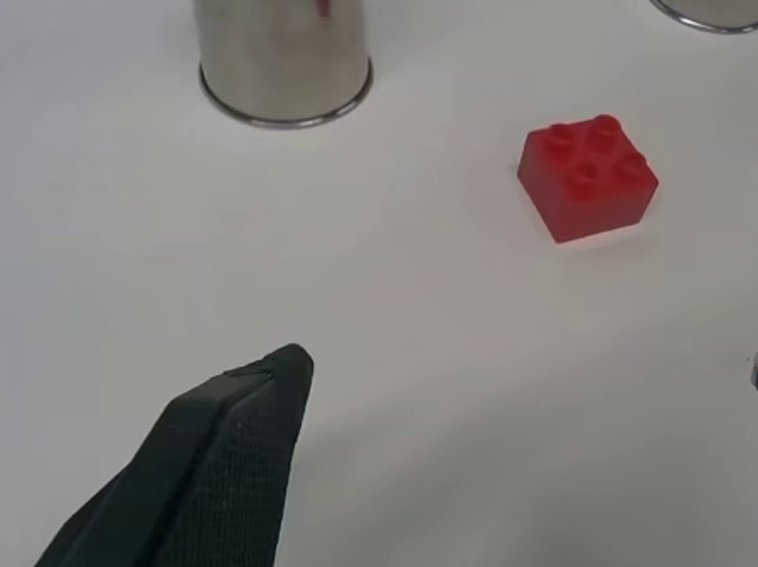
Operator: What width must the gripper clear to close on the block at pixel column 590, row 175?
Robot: 3.8cm.
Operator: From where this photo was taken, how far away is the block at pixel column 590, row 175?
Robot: 20.1cm.
